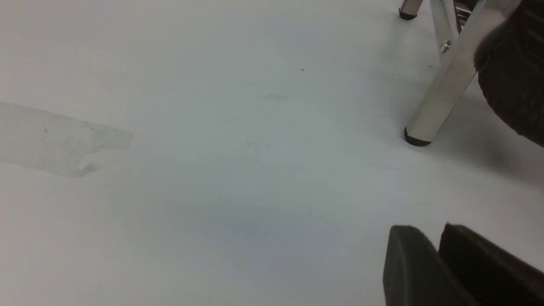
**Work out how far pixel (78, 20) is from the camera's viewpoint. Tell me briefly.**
Along the camera's viewing axis, pixel (78, 20) is 0.366 m out.

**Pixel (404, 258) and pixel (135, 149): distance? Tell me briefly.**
The 3D distance between pixel (404, 258) and pixel (135, 149) comes to 0.216 m.

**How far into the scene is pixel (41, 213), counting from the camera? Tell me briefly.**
Pixel (41, 213) has a depth from the camera of 0.225 m.

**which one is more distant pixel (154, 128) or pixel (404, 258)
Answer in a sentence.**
Depth comparison of pixel (154, 128) and pixel (404, 258): the farther is pixel (154, 128).

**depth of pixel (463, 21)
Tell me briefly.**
Judging by eye, pixel (463, 21) is 0.309 m from the camera.

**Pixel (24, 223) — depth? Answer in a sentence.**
Seen from the camera, pixel (24, 223) lies at a depth of 0.218 m.

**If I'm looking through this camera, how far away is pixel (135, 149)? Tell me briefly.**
The depth of pixel (135, 149) is 0.271 m.

